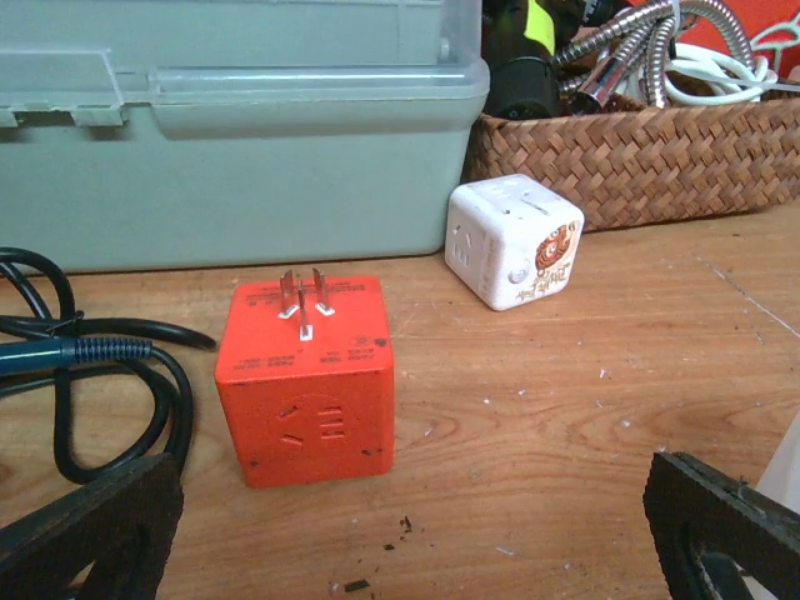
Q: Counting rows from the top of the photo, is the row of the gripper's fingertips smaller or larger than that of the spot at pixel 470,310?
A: The row number is larger for the gripper's fingertips.
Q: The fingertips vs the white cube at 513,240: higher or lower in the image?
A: The fingertips are lower in the image.
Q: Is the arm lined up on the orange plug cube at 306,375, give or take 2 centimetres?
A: No
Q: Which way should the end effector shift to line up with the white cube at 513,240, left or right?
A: Right.
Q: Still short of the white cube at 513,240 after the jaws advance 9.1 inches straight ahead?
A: No
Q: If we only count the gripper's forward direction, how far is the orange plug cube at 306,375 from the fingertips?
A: That'd be 2.4 inches.
